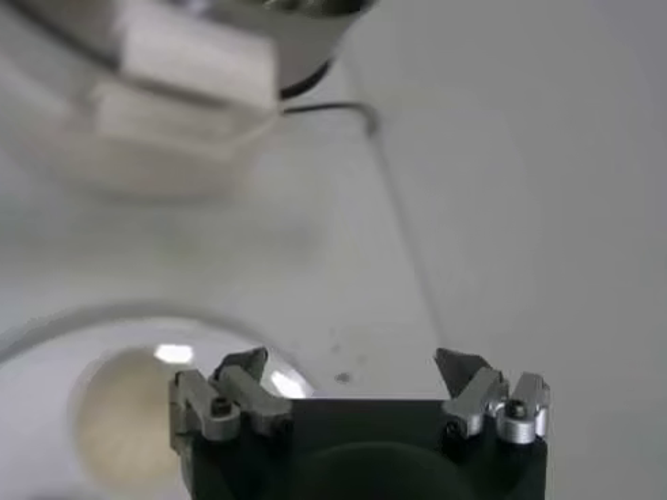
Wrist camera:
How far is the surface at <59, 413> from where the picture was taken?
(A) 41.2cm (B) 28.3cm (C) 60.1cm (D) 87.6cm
B
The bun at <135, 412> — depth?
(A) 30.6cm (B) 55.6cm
A
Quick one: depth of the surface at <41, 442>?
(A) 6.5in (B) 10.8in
B
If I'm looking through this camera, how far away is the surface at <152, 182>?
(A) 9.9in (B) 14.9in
B
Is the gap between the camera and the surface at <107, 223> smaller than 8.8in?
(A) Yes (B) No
B
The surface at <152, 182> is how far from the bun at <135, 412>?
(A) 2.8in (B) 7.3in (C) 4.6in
B
